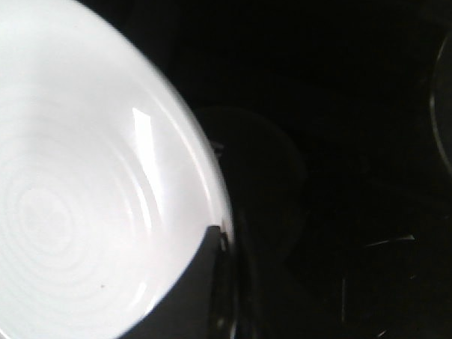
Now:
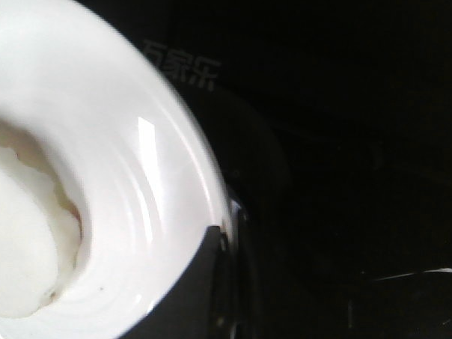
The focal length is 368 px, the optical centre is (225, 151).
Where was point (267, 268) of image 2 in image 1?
on the gripper
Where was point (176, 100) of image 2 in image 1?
moved
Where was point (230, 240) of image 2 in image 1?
on the gripper
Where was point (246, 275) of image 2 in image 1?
on the gripper
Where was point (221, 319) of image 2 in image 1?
on the gripper
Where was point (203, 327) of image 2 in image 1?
on the gripper
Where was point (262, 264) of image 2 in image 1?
on the gripper
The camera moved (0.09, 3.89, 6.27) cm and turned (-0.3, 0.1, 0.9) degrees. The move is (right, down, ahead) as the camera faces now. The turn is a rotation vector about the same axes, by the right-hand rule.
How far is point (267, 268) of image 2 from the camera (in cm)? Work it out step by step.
Match in image 1: it moves with the camera, so can't triangulate
Estimated depth ≈ 7.6 cm
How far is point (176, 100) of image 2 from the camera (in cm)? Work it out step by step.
Match in image 1: it moved, so can't triangulate
Estimated depth ≈ 11.4 cm
